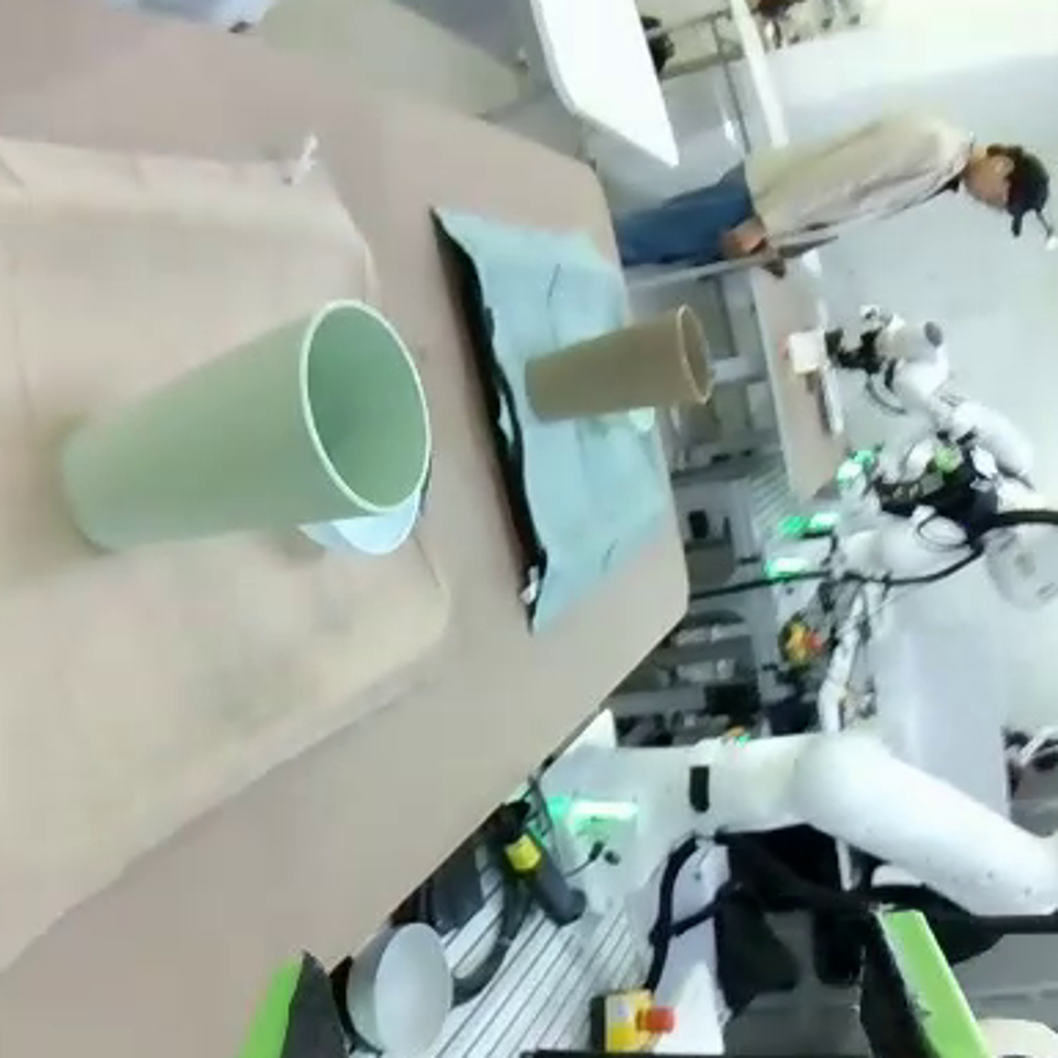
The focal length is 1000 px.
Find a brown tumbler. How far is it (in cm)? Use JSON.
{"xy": [649, 364], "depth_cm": 84.5}
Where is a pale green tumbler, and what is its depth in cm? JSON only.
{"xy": [295, 430], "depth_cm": 33.8}
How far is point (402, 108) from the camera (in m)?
0.76
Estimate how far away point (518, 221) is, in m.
0.94
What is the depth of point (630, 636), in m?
1.09
